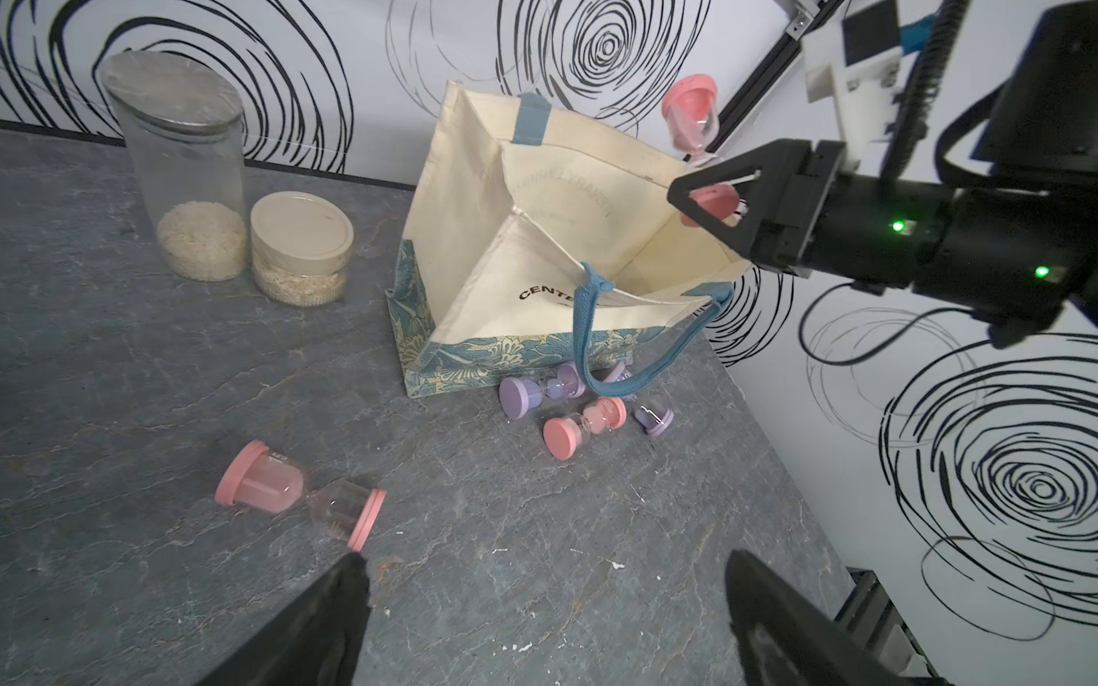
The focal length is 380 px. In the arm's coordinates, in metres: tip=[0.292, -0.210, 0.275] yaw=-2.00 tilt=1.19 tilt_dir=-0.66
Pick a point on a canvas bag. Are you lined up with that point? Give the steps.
Canvas bag: at (539, 191)
Going straight down, the gripper lands at: (363, 630)
Error right in the image ≈ 0.056 m
Error up in the image ≈ 0.362 m
Image right, in the arm's axes = (cos(yaw), sin(yaw)) = (cos(-2.00), sin(-2.00)) = (-0.416, -0.909)
Image up, in the arm's axes = (-sin(yaw), cos(yaw)) = (0.909, -0.416)
Move = error right · image right + error up · image up = 0.056 · (-0.416, -0.909) + 0.362 · (0.909, -0.416) = (0.306, -0.201) m
Goal = tip + move = (0.292, -0.210) + (0.306, -0.201) = (0.598, -0.411) m
Length of the move = √(0.306² + (-0.201)²) = 0.366 m
Lined up (within 0.02 m)? 0.366 ≥ 0.02, so no
